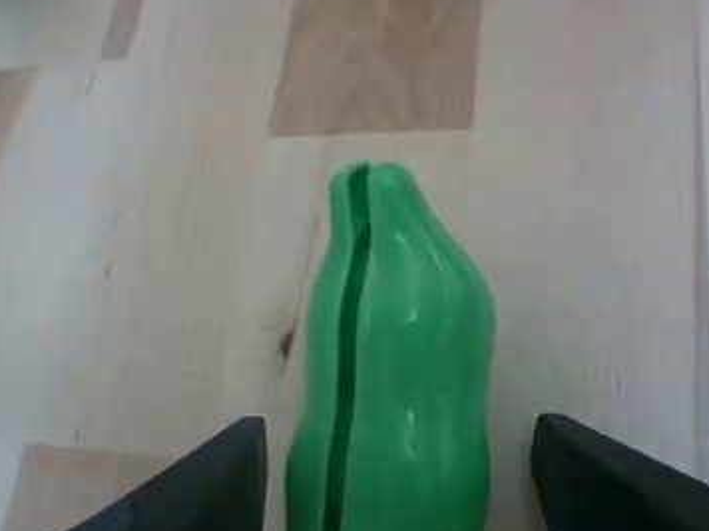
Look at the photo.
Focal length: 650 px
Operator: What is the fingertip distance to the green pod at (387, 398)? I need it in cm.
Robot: 1.8 cm
